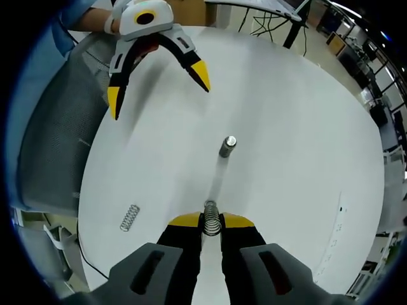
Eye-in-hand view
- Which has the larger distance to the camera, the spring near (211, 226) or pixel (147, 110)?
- pixel (147, 110)
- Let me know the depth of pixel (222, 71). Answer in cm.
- Roughly 24.8 cm from the viewpoint.
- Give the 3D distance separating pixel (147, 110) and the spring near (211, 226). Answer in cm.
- The distance is about 21.9 cm.
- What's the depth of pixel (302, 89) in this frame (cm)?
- Roughly 25.1 cm from the viewpoint.
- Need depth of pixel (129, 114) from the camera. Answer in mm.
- 218 mm from the camera.
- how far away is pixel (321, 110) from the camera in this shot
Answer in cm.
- Roughly 24.1 cm.
